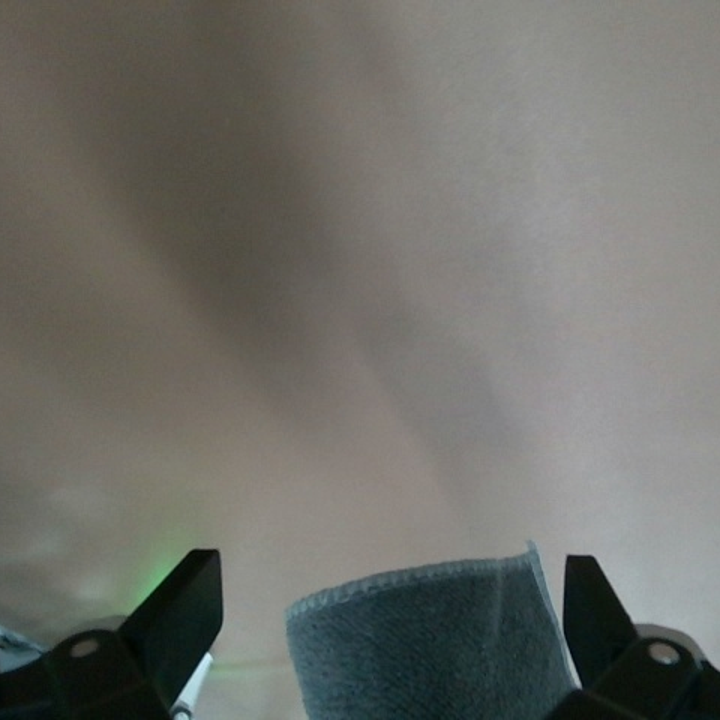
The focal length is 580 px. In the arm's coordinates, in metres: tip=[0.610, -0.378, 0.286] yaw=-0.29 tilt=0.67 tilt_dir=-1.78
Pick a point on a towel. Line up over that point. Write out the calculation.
Towel: at (426, 638)
Going straight down, the gripper lands at: (382, 159)
Gap right in the picture ≈ 0.008 m
Gap up in the picture ≈ -0.019 m
Picture right, in the arm's axes = (cos(yaw), sin(yaw)) = (cos(-0.29), sin(-0.29)) = (0.958, -0.286)
Picture up, in the arm's axes = (-sin(yaw), cos(yaw)) = (0.286, 0.958)
Move = gap right * picture right + gap up * picture up = 0.008 * (0.958, -0.286) + (-0.019) * (0.286, 0.958) = (0.002, -0.020) m
Goal = tip + move = (0.610, -0.378) + (0.002, -0.020) = (0.612, -0.398) m
Distance to move = sqrt(0.002^2 + (-0.020)^2) = 0.02010 m
Lined up already (within 0.02 m)? 0.02010 >= 0.02, so no
